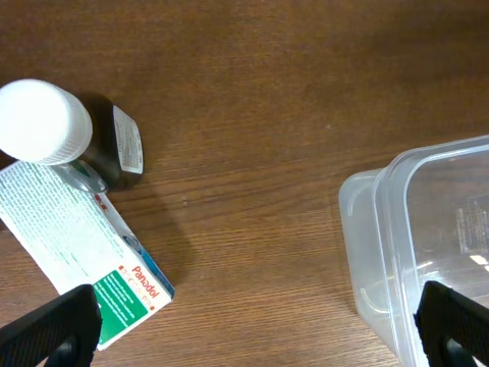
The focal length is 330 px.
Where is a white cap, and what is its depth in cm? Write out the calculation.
Location: (40, 126)
Opposite edges: (21, 159), (57, 87)
Span in the image = sqrt((57 - 21)**2 + (159 - 87)**2) = 80 px
Actual span ~ 2.9 cm
Distance = focal length * actual span / span in the image = 330 * 2.9 / 80 = 12.0 cm
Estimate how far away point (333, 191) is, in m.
0.25
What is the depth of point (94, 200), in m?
0.20
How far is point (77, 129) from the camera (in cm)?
12.5
